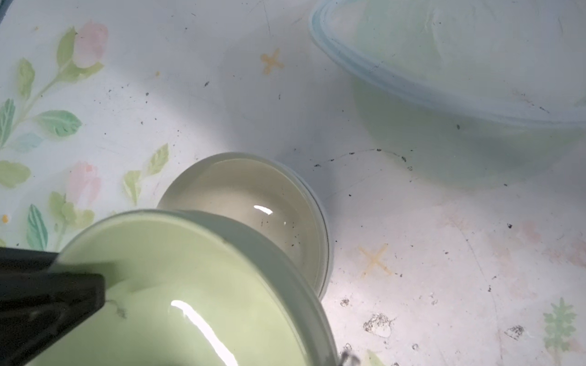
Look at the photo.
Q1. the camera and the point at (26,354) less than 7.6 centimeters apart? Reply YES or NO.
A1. NO

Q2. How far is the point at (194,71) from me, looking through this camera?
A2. About 30.9 centimeters from the camera.

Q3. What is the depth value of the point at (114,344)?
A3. Close to 12.7 centimeters.

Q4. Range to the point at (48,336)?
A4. 10.9 centimeters or so.

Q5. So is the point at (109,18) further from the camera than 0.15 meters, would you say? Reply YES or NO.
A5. YES

